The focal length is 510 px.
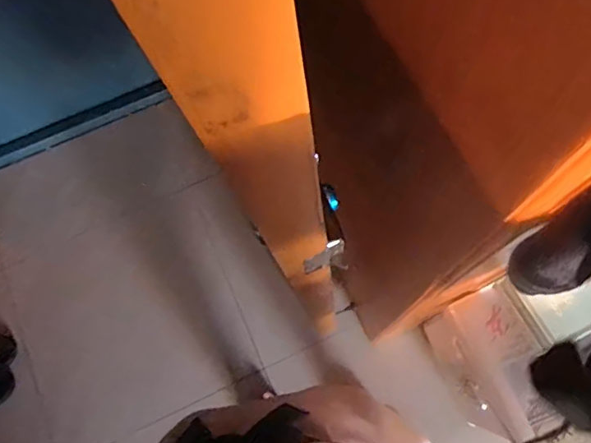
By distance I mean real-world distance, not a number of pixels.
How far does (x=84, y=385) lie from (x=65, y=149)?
671mm

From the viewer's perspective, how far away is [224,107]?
7.66 inches

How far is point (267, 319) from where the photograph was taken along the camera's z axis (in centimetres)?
140.8

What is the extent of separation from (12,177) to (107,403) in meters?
0.687

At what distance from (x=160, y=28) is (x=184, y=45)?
1.2 centimetres

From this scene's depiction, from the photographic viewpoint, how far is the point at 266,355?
137.5 centimetres

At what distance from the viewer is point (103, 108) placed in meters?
1.503

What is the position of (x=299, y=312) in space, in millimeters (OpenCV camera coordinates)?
(13, 242, 1373)

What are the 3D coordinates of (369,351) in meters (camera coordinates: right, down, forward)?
(0.194, 0.336, 1.329)

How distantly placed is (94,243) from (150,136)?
35.9 centimetres

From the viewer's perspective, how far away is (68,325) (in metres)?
1.500

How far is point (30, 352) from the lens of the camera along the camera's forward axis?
1.442 m

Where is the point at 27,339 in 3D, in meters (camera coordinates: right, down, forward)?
(-0.724, 0.319, 1.455)

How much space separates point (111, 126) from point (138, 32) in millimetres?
1487

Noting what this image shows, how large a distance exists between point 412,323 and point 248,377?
45.2 centimetres

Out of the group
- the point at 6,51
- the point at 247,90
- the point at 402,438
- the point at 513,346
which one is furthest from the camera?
the point at 6,51

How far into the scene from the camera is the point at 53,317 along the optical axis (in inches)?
58.60

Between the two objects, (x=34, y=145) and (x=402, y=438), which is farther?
(x=34, y=145)

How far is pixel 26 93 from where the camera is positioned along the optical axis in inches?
53.69

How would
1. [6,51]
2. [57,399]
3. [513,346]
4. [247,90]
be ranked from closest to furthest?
[247,90] → [513,346] → [6,51] → [57,399]

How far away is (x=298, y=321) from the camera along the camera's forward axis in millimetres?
1367

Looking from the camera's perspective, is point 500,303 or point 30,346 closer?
point 500,303

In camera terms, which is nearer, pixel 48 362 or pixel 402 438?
pixel 402 438
